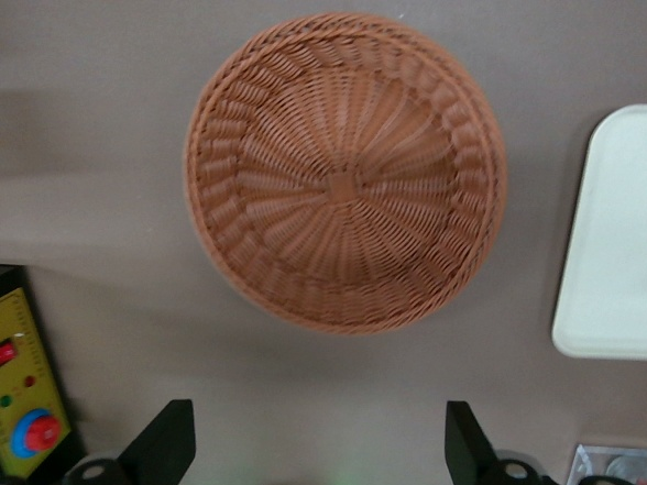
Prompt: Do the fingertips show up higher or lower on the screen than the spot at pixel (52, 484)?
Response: higher

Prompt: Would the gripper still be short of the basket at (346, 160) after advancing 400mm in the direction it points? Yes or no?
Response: no

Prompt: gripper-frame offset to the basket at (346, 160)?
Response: right by 5mm; up by 115mm; forward by 269mm

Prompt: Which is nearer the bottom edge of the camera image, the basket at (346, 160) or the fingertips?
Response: the fingertips

